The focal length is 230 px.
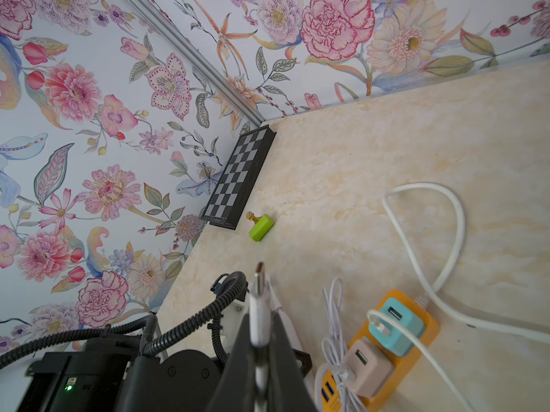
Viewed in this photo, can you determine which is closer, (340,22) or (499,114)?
(499,114)

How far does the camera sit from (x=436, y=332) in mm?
262

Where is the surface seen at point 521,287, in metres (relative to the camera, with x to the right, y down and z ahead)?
(0.235, 0.073, 0.241)

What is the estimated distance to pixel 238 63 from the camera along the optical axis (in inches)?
25.80

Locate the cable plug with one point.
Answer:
(258, 296)

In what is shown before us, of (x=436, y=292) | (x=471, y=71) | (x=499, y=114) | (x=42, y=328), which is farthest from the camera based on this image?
(x=42, y=328)

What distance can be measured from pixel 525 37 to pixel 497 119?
0.409ft

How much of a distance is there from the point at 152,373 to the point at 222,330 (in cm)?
11.9

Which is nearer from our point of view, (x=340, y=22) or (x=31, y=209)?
(x=340, y=22)

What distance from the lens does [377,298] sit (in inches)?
12.54

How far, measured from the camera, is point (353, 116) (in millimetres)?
513

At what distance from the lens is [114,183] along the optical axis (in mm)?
636

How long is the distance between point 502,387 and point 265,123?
0.770 m

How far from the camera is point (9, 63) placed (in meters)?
0.469

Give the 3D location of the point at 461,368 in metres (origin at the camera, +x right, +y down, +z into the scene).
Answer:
(0.180, 0.148, 0.243)

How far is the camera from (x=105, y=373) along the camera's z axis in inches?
7.59

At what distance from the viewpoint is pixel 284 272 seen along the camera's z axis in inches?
17.41

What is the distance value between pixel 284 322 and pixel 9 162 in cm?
70.7
